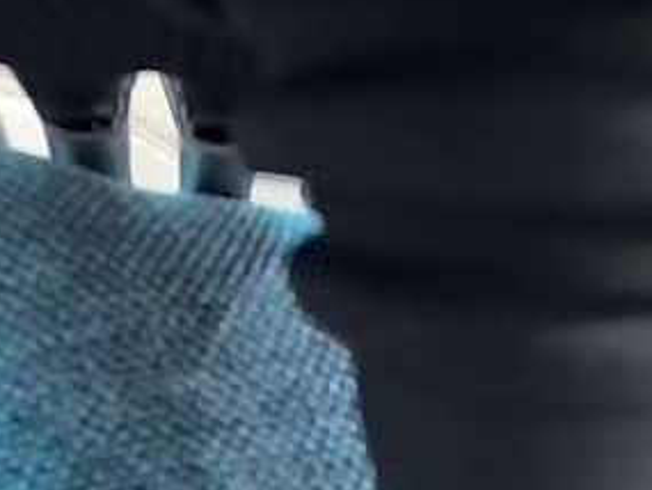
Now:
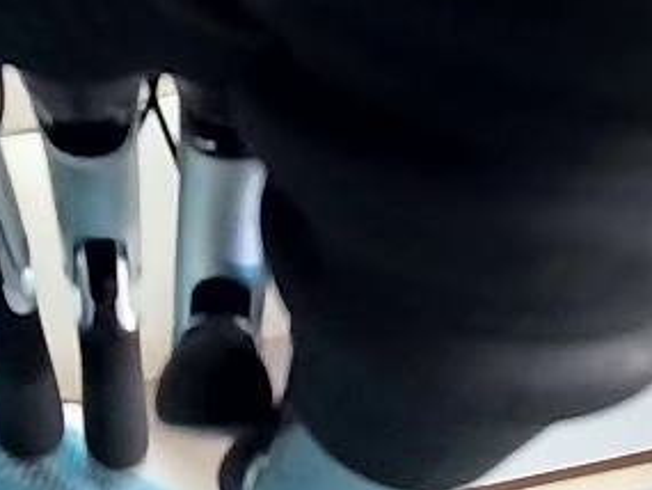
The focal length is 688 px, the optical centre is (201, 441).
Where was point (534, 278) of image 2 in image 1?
on the gripper
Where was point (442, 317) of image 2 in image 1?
on the gripper
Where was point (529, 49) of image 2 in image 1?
on the gripper
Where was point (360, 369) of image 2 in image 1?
on the gripper
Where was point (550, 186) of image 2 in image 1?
on the gripper
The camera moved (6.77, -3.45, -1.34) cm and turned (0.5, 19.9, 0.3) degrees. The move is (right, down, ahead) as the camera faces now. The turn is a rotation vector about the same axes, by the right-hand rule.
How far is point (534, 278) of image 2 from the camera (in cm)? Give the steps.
Match in image 1: it moves with the camera, so can't triangulate
Estimated depth ≈ 5.2 cm
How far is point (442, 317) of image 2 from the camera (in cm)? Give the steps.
Match in image 1: it moves with the camera, so can't triangulate
Estimated depth ≈ 5.7 cm
